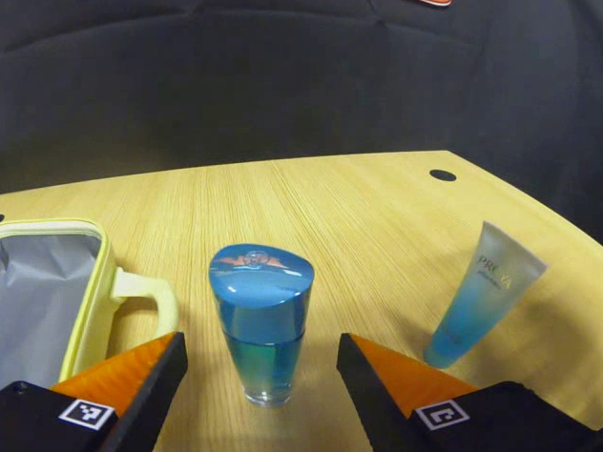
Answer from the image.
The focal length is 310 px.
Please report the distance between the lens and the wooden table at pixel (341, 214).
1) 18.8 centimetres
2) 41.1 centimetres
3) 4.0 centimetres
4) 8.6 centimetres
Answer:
2
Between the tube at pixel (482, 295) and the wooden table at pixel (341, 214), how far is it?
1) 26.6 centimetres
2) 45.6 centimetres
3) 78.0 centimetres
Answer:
1
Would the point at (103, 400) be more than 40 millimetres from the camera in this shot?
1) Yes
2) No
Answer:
1
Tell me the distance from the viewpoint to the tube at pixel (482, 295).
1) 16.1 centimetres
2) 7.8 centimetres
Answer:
1
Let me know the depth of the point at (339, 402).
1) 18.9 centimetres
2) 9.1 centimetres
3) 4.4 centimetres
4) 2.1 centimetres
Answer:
1
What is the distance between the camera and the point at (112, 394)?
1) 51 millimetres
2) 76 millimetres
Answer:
2
